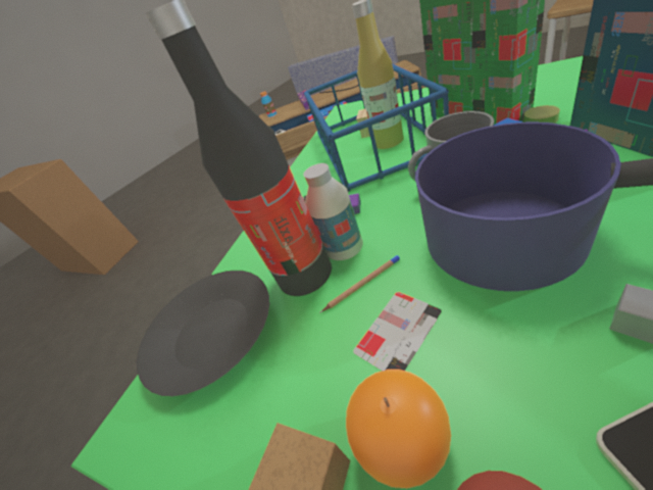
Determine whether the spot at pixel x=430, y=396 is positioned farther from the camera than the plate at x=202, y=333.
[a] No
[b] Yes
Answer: a
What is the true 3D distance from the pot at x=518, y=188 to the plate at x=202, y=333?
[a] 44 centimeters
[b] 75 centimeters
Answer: a
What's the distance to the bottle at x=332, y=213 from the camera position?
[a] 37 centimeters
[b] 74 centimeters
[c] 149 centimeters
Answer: a
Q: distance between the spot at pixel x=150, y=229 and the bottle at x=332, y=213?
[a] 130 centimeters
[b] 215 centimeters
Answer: b
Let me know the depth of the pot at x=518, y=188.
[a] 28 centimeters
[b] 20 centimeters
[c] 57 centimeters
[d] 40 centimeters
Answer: d
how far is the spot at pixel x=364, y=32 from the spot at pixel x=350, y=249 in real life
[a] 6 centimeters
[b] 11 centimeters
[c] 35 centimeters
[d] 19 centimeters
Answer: c
